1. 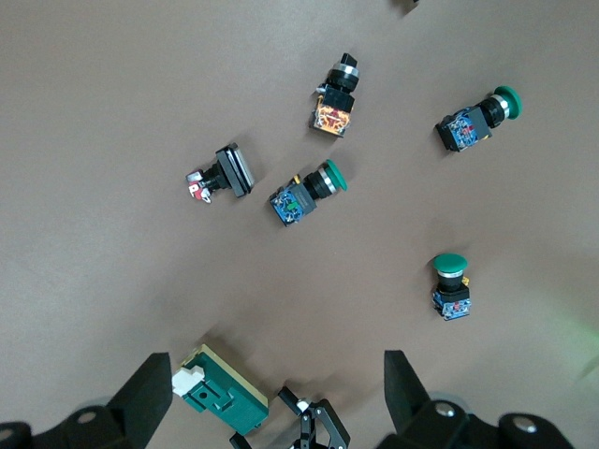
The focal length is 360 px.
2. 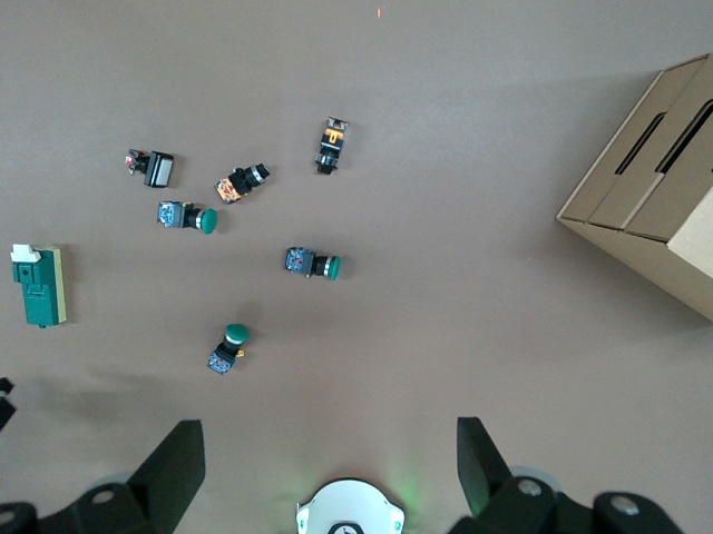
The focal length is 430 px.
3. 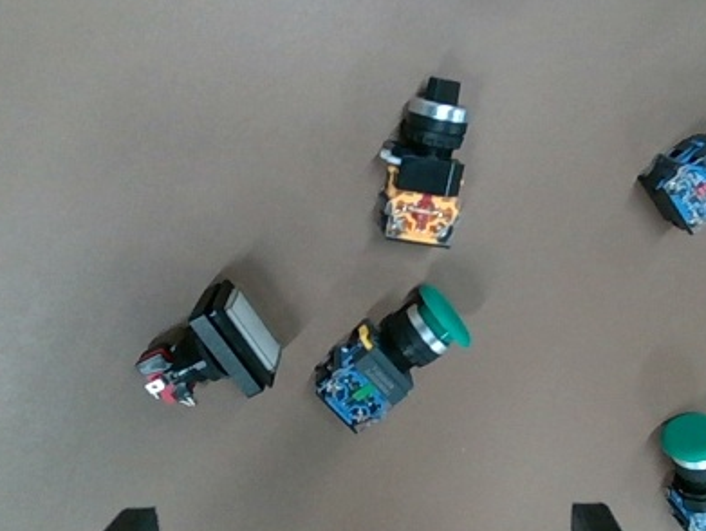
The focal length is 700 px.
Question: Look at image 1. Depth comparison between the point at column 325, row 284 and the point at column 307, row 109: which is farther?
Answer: point at column 325, row 284

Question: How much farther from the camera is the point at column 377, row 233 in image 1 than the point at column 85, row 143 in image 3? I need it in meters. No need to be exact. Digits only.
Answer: 0.11

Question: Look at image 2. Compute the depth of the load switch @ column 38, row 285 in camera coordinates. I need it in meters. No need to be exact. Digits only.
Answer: 0.65

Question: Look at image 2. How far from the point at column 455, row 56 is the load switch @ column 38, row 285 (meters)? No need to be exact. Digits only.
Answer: 0.70

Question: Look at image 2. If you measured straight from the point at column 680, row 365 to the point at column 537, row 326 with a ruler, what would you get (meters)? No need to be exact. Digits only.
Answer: 0.24

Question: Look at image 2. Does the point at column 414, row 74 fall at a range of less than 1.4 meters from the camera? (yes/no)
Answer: Yes

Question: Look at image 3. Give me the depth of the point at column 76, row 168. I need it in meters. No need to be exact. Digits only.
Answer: 0.33

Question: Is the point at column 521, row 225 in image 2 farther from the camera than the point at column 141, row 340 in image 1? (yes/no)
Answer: Yes

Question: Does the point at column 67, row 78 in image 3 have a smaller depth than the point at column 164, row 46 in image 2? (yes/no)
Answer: Yes

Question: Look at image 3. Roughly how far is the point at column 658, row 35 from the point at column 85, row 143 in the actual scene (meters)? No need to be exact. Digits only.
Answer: 0.28

